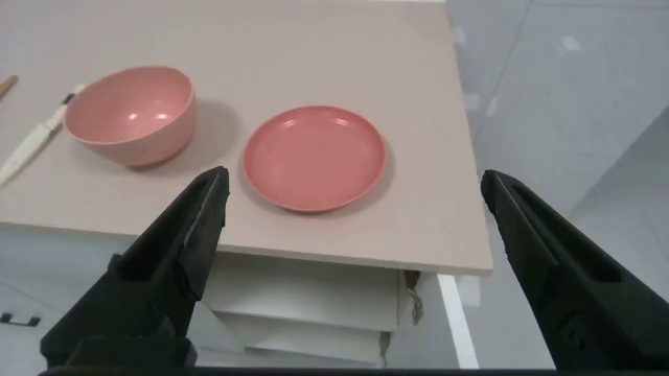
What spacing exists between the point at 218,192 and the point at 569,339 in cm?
10.2

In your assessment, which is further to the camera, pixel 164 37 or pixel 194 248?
pixel 164 37

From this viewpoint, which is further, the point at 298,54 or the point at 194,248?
the point at 298,54

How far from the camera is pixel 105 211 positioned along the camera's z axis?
405 mm

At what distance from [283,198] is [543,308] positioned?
338 millimetres

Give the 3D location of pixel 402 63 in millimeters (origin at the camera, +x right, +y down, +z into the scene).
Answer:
(128, -217, 608)

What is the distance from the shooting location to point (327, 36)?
0.67m

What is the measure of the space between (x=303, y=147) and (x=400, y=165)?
0.431ft

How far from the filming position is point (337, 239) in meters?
0.38

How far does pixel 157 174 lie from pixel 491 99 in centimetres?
84.7

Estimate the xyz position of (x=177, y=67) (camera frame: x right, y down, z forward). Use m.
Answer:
(-0.271, -0.209, 0.607)

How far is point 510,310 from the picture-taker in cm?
109.3

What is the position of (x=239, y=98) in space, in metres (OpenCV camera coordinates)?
(-0.143, -0.137, 0.543)

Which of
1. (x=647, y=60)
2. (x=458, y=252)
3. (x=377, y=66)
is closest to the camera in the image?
(x=458, y=252)

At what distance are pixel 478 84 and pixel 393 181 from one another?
1.999 feet

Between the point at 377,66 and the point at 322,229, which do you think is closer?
the point at 322,229

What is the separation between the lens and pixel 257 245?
37.5 centimetres

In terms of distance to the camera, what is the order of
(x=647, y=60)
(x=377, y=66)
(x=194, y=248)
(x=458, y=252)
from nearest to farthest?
1. (x=194, y=248)
2. (x=458, y=252)
3. (x=377, y=66)
4. (x=647, y=60)

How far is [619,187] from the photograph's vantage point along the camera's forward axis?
4.566 ft

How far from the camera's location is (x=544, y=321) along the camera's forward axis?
89 mm

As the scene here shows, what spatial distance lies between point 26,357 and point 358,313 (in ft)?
3.60

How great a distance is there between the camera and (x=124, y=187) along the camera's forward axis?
428mm

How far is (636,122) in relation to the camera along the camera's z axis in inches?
36.79
